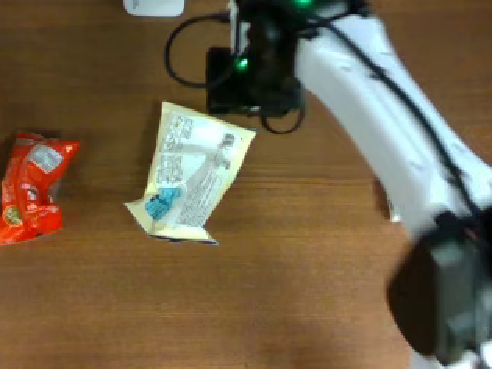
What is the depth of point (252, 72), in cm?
69.5
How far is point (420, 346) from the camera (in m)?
0.525
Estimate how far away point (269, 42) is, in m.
0.580
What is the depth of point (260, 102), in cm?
73.6
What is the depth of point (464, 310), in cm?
48.2
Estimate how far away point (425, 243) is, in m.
0.458
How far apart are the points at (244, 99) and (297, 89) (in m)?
0.062
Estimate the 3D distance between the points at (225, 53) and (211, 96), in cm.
5.0
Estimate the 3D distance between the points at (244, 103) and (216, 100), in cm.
3.0
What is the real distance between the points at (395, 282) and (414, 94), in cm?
13.8
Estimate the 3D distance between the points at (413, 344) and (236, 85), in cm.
31.0
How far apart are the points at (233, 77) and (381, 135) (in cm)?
24.5
